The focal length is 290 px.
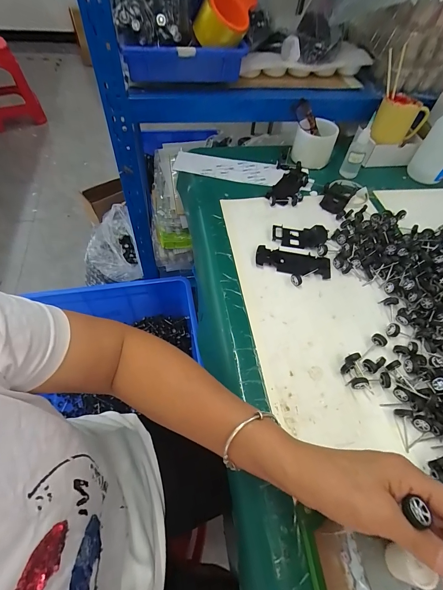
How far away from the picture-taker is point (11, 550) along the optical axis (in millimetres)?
162

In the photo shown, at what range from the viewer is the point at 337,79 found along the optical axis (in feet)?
2.238

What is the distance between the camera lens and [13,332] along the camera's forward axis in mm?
208

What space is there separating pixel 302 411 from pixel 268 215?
35.8cm

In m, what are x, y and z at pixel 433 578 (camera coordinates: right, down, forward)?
(0.163, 0.218, 0.224)

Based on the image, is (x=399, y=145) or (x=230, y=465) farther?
(x=399, y=145)

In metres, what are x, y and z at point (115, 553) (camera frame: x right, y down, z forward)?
(-0.104, 0.252, 0.284)

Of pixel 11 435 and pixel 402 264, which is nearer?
pixel 11 435

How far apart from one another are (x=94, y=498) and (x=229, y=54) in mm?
732

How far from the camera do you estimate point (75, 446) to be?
0.238 metres

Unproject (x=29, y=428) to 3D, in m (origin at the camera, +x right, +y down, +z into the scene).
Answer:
(-0.131, 0.091, 0.198)

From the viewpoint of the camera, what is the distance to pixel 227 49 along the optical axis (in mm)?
565

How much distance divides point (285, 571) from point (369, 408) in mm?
195

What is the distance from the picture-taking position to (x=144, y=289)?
102.5 cm

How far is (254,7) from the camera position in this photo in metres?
0.577

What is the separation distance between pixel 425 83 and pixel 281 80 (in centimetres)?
33.5

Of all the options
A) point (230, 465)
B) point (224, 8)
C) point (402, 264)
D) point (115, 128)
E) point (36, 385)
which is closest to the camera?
point (36, 385)

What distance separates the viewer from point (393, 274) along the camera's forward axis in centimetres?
47.6

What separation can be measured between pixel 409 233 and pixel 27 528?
2.138 feet

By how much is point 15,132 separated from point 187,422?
106.25 inches

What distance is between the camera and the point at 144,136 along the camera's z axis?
5.168ft

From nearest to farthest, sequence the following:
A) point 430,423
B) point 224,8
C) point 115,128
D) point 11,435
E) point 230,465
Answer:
point 11,435, point 230,465, point 430,423, point 224,8, point 115,128

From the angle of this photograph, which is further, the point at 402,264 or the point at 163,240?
the point at 163,240
